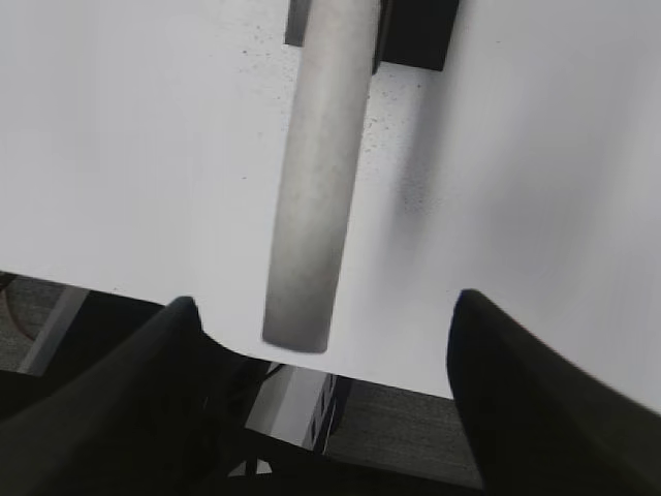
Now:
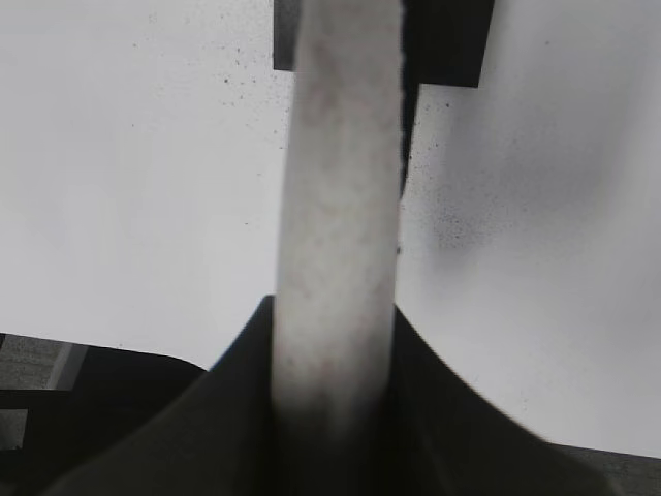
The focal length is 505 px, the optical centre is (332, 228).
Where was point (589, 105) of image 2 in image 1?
[526, 96]
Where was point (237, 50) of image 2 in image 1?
[256, 27]
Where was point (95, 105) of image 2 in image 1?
[133, 63]
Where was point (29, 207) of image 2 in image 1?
[57, 148]
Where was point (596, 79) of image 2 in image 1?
[532, 75]
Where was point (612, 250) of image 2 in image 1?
[544, 222]
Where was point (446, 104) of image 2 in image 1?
[418, 85]
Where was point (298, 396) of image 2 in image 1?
moved
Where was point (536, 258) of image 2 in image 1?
[483, 225]
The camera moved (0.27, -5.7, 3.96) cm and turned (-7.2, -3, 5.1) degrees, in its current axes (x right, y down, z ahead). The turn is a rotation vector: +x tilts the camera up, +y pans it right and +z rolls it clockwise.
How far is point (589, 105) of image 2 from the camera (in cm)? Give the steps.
Same point in image 1: (526, 96)
Lens distortion: small
With the camera's turn undone = (526, 96) rotated by (7.2, 3, -5.1) degrees = (550, 2)
Disparity in y = 2 − 105 = -103 px
Pixels from centre = 2 − 228 = -226 px
Depth = (focal length × move down − pixels from centre × move ahead) ÷ disparity = (505 × (-5.7) − (-226) × 3.96) ÷ (-103) = (-2878.5 − (-894.96)) ÷ (-103) = -1983.54 ÷ (-103) = 19.3 cm
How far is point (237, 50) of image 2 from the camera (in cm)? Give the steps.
Same point in image 1: (256, 27)
Lens distortion: small
With the camera's turn undone = (256, 27) rotated by (7.2, 3, -5.1) degrees = (258, -42)
Disparity in y = -42 − 50 = -92 px
Pixels from centre = -42 − 228 = -270 px
Depth = (focal length × move down − pixels from centre × move ahead) ÷ disparity = (505 × (-5.7) − (-270) × 3.96) ÷ (-92) = (-2878.5 − (-1069.2)) ÷ (-92) = -1809.3 ÷ (-92) = 19.7 cm
